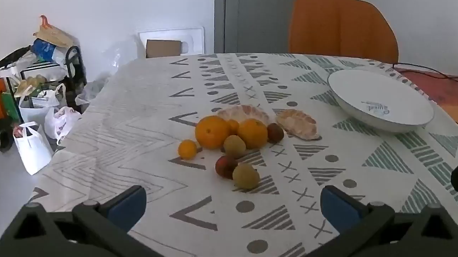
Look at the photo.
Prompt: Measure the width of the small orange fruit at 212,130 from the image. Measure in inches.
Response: 1.5 inches

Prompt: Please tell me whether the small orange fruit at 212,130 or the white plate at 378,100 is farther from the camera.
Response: The white plate

